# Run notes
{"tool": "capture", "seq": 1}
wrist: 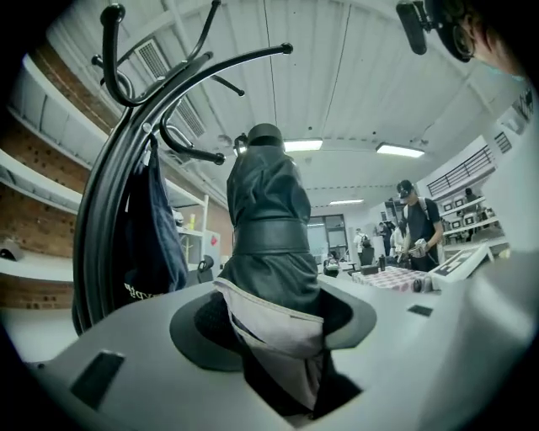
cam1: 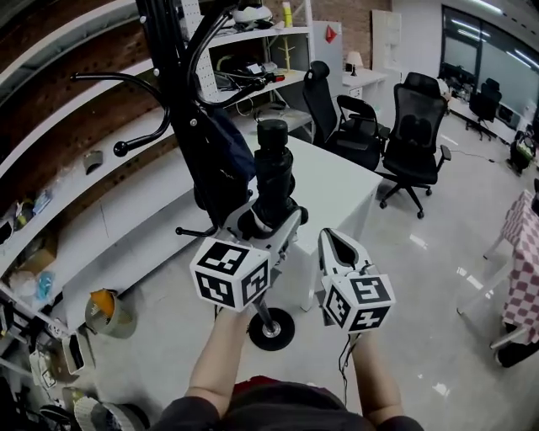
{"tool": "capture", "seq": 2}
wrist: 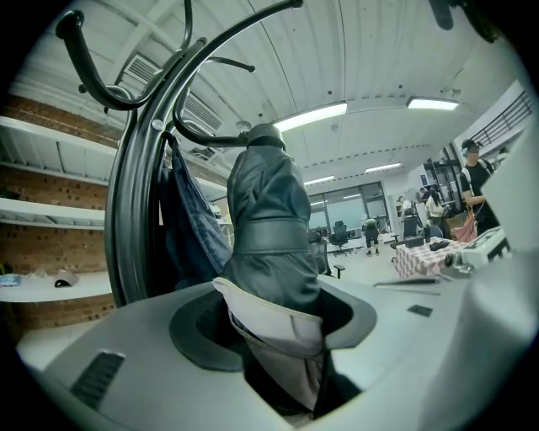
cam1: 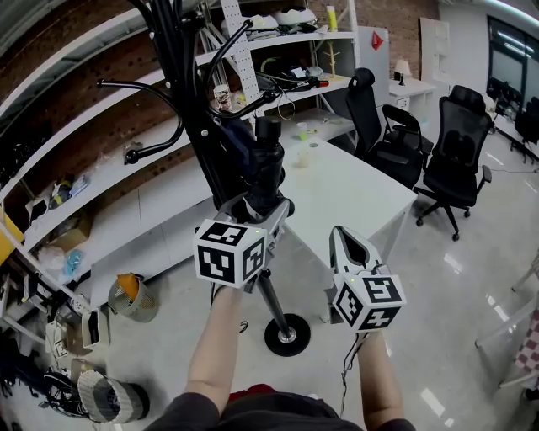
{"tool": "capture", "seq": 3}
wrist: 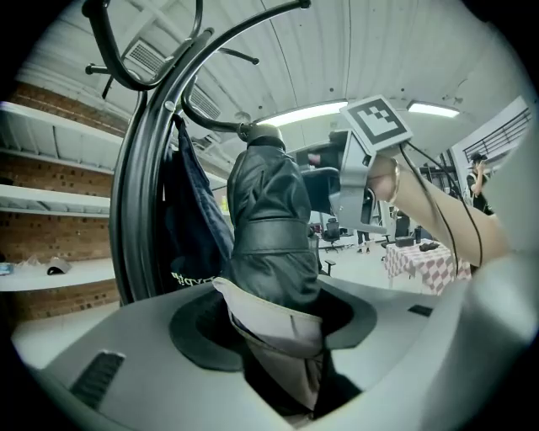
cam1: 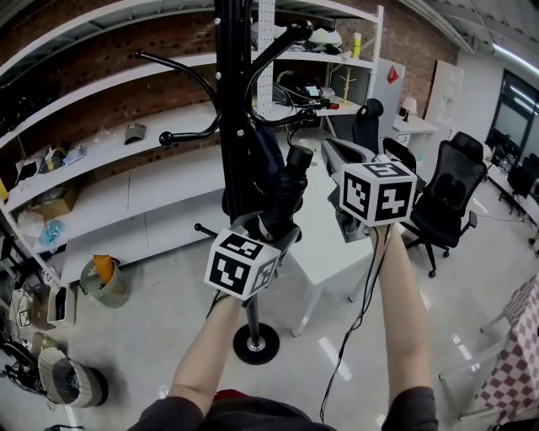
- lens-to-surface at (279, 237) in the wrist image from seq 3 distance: 0.08 meters.
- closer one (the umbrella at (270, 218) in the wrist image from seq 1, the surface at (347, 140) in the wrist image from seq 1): The umbrella at (270, 218) in the wrist image from seq 1.
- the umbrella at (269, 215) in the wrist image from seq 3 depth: 0.09 meters.
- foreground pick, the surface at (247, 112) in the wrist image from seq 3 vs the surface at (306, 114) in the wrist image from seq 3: The surface at (306, 114) in the wrist image from seq 3.
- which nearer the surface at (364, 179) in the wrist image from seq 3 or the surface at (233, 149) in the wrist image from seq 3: The surface at (364, 179) in the wrist image from seq 3.
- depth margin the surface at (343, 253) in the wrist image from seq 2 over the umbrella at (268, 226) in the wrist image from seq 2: 3.96 meters.
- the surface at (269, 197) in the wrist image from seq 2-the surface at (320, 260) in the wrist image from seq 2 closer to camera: The surface at (269, 197) in the wrist image from seq 2.
